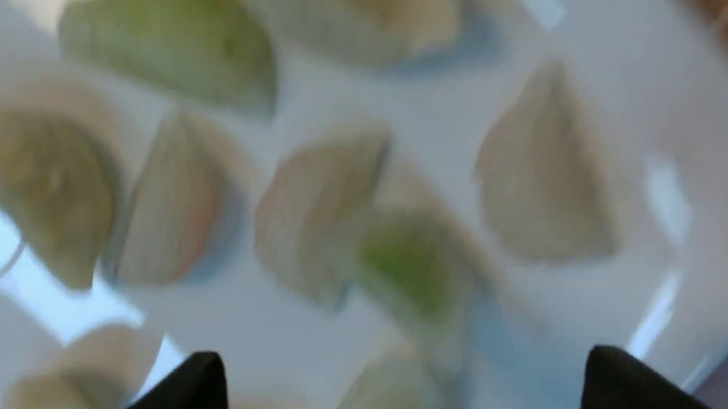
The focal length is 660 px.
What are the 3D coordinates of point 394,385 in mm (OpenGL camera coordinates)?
(9, -54, -196)

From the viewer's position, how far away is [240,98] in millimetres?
181

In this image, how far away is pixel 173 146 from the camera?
0.613 ft

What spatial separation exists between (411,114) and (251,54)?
46 mm

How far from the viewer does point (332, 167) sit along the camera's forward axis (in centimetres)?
18.3

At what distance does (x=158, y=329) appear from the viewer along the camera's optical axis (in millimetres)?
200

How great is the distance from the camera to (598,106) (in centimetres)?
17.2

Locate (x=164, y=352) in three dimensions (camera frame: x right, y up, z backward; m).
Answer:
(-0.061, -0.046, -0.201)

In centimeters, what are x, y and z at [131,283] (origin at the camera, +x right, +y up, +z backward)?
(-7.0, -2.4, -19.7)

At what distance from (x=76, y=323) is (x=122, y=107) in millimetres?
68

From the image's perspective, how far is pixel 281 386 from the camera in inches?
7.88

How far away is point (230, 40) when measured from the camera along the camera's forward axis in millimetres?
176

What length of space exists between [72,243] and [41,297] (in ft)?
0.074

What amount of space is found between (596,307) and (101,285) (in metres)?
0.146

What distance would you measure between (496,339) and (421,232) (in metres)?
0.041

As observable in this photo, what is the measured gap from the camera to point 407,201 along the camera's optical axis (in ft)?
0.609

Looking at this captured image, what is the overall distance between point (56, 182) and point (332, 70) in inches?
3.37

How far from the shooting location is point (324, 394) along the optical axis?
0.654 ft
